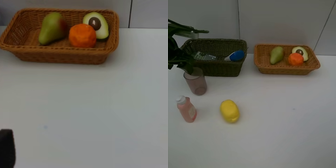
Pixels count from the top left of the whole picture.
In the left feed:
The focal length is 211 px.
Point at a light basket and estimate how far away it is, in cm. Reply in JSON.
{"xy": [56, 56], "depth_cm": 53.3}
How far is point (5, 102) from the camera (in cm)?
48.5
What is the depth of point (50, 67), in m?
0.56
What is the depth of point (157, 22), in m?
0.65
